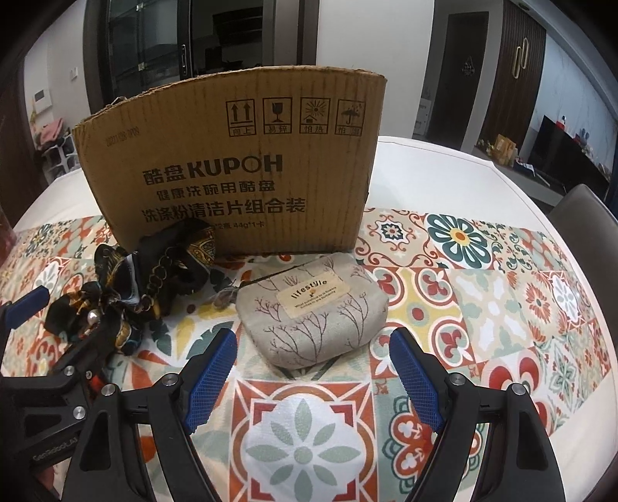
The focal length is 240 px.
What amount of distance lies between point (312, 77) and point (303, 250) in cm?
13.9

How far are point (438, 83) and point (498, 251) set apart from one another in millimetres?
3537

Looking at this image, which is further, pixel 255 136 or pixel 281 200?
pixel 281 200

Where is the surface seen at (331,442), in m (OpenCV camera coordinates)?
(0.012, 0.106, 0.115)

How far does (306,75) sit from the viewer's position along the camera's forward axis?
0.325 ft

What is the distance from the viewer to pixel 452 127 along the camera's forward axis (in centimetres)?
217.1

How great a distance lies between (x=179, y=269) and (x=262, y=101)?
0.401ft

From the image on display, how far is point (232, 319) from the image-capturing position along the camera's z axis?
16.7cm

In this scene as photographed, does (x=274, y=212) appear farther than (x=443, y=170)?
No

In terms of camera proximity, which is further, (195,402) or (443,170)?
(443,170)

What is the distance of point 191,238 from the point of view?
0.158 m

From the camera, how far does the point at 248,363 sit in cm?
14.6

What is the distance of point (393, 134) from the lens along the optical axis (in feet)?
3.841

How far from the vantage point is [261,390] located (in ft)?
0.444

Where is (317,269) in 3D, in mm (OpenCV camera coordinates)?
(3, 3, 187)

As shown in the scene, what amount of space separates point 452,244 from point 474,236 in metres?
0.052

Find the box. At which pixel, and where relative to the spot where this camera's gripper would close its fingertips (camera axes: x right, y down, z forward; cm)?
(240, 162), offset (-4.8, -10.3, 0.8)

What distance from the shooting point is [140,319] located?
0.134 m

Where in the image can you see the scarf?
(128, 286)
